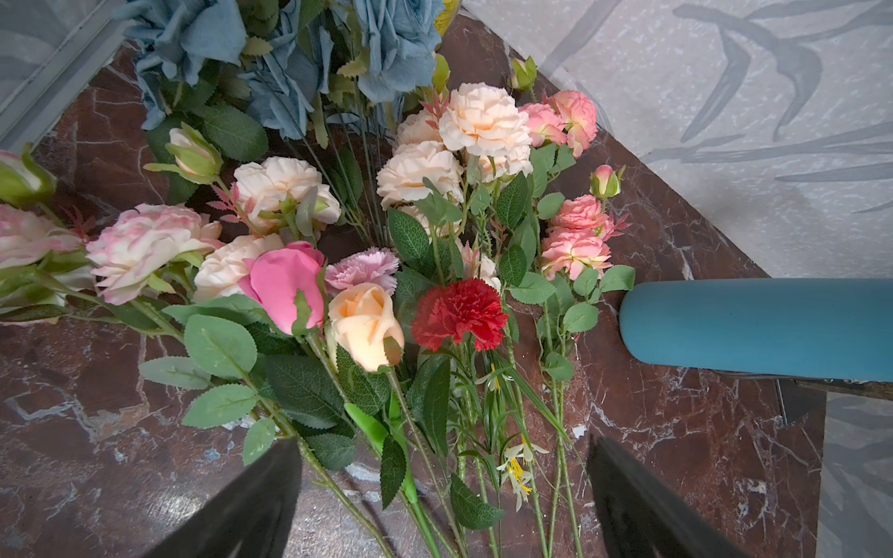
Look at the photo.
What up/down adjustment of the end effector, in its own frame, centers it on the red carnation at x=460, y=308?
1.3 inches down
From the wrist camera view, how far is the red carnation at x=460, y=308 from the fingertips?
5.3 inches
